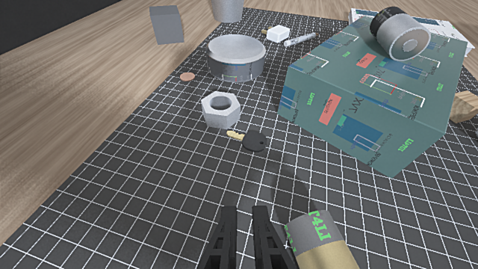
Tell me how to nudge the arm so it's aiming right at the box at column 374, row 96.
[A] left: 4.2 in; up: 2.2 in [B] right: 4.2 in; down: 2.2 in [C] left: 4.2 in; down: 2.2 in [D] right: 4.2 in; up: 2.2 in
[D]
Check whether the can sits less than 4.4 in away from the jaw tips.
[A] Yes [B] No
[B]
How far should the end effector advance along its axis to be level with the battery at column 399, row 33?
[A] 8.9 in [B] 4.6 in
[B]
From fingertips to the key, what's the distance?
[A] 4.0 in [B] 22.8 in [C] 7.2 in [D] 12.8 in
[A]
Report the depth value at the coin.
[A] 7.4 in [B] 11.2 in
[B]
